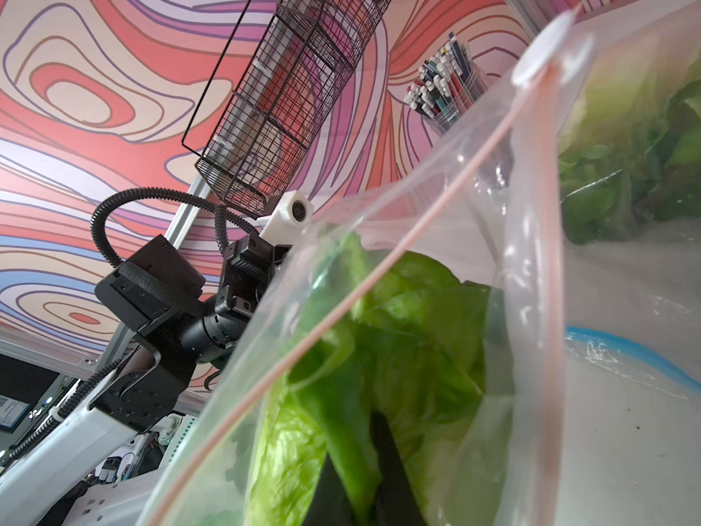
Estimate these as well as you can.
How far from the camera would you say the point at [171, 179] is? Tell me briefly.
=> The distance between the lens and the point at [171, 179] is 20.7 inches.
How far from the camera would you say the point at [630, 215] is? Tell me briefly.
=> The distance between the lens and the point at [630, 215] is 9.4 inches.
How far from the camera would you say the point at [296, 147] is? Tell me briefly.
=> The distance between the lens and the point at [296, 147] is 21.4 inches.
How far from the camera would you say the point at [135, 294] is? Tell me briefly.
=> The distance between the lens and the point at [135, 294] is 10.5 inches.
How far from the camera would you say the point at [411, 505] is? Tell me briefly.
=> The distance between the lens and the point at [411, 505] is 2.4 inches.
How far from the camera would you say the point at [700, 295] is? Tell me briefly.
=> The distance between the lens and the point at [700, 295] is 8.1 inches.
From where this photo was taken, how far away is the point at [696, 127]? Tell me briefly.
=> Along the camera's viewing axis, the point at [696, 127] is 6.8 inches out.
